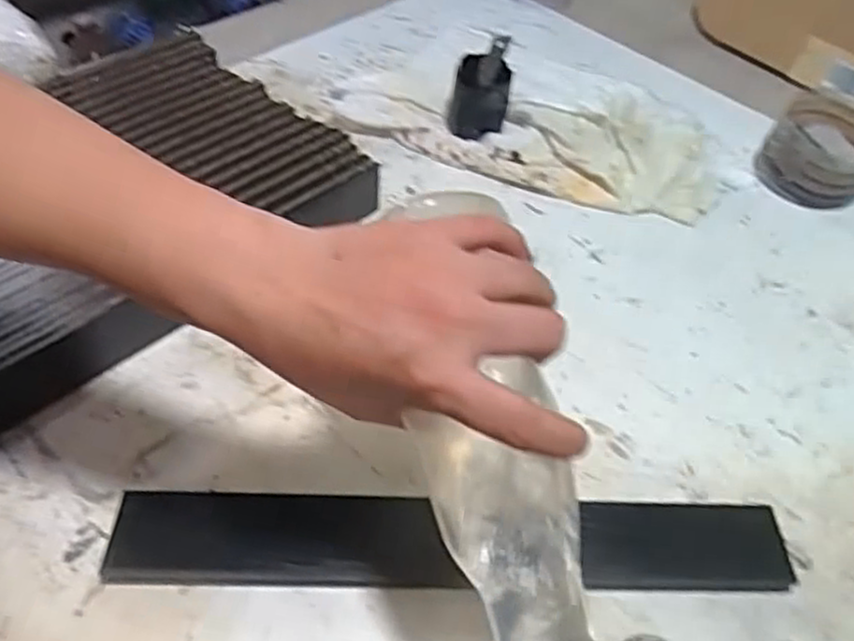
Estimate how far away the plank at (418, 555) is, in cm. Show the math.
Opposite edges: (108, 538), (785, 547)
True size ≈ 39.3 cm
Size in the image = sqrt((785 - 108)^2 + (547 - 538)^2) = 677 px
Focal length ≈ 750 px
Distance = focal length * true size / size in the image = 750 * 39.3 / 677 = 43.5 cm
